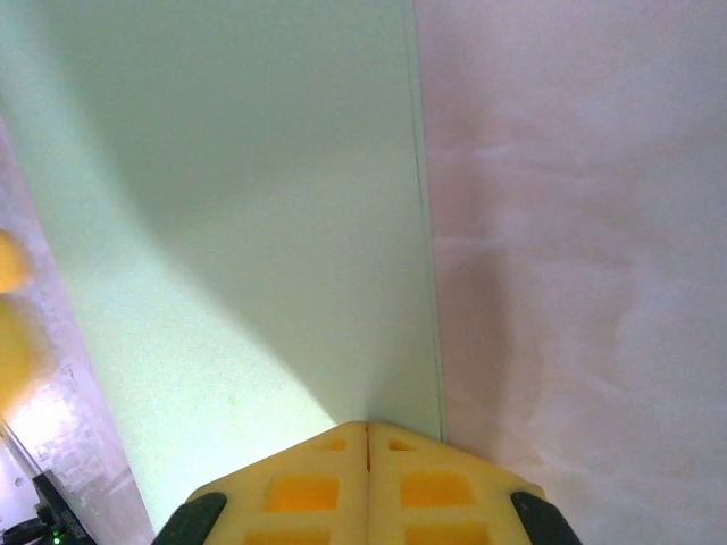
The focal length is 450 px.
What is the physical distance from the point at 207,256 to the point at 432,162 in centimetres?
6.4

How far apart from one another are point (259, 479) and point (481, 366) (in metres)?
0.038

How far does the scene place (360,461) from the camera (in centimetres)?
7.3

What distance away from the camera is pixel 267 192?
8.7 centimetres

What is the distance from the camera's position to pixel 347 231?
0.078 m

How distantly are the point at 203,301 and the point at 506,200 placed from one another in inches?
3.29

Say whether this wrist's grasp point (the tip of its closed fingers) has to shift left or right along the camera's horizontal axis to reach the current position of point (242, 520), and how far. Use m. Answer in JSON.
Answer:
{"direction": "left", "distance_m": 0.016}

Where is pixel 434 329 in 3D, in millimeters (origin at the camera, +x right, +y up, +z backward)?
(12, -9, -74)

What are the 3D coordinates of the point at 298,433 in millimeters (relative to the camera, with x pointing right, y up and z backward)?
(-16, -38, -108)

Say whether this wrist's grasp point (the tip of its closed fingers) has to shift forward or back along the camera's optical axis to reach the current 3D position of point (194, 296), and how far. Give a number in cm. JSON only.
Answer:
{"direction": "forward", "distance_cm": 2.4}

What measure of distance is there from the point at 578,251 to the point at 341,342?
1.87 inches

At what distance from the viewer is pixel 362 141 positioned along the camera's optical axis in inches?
2.79

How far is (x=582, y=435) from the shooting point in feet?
0.208

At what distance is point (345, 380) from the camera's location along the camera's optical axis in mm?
91

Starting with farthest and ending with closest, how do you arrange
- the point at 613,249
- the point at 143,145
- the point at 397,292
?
the point at 143,145 > the point at 397,292 > the point at 613,249

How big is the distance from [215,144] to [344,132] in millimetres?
35

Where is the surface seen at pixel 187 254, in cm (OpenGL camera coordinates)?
(-4.4, 0.6, -11.3)

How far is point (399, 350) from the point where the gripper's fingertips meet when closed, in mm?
27

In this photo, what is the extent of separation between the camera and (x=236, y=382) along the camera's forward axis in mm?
117

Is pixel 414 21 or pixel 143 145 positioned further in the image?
pixel 143 145

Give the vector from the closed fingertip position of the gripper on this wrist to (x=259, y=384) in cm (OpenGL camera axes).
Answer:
(-2.6, 0.9, -1.7)

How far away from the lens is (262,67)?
0.255 feet

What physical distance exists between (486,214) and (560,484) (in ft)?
0.141

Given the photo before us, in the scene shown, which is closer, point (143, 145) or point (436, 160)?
point (436, 160)

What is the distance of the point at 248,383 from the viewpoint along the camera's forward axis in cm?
11.4

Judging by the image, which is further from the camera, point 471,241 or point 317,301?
point 317,301

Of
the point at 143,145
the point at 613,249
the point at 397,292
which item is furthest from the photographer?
the point at 143,145
